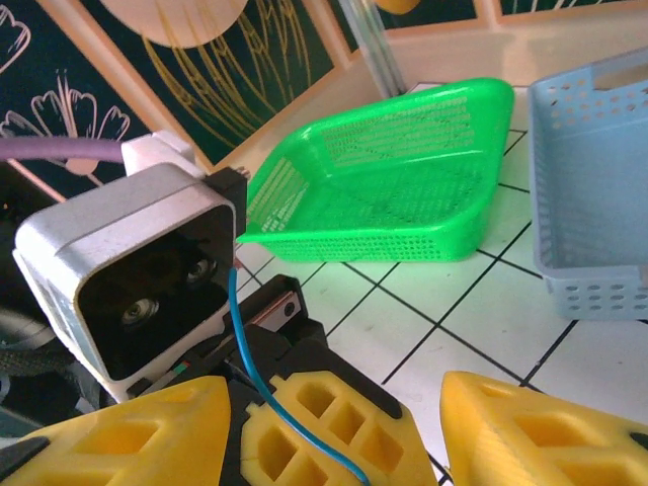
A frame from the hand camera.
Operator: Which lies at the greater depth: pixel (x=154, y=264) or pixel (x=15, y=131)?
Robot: Pixel (x=15, y=131).
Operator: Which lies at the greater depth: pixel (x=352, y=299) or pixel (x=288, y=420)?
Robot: Pixel (x=352, y=299).
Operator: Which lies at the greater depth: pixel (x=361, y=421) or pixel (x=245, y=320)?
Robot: Pixel (x=245, y=320).
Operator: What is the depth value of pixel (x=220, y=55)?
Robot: ~0.664 m.
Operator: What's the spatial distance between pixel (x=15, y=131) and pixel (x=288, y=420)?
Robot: ~0.655 m.
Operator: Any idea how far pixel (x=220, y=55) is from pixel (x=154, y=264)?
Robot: ~0.668 m.
